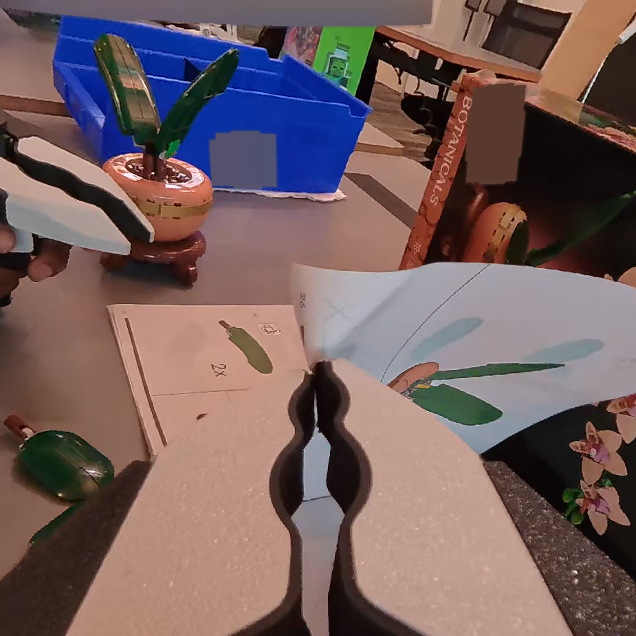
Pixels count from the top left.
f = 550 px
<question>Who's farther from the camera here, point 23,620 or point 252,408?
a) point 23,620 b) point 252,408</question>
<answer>b</answer>
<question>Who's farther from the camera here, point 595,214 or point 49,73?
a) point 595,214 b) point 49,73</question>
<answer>b</answer>
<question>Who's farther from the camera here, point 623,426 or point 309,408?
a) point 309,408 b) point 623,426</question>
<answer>b</answer>
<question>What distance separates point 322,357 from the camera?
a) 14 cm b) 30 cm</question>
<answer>a</answer>
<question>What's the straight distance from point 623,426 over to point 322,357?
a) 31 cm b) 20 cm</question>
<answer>b</answer>
